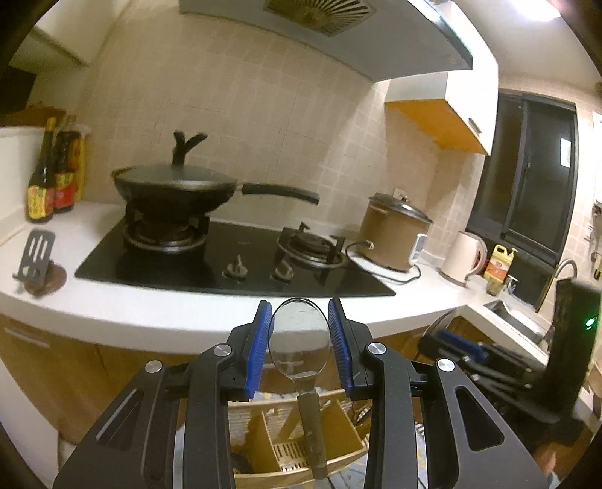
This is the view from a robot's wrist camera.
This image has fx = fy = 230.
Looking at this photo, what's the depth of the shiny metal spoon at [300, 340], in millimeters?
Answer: 121 mm
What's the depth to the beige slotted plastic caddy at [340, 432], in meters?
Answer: 0.192 m
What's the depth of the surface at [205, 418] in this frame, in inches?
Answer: 1.8 in
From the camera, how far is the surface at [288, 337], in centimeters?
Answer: 12.2 cm
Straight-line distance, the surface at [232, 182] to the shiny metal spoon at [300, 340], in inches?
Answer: 17.0 in
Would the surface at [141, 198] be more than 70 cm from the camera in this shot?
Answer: nope
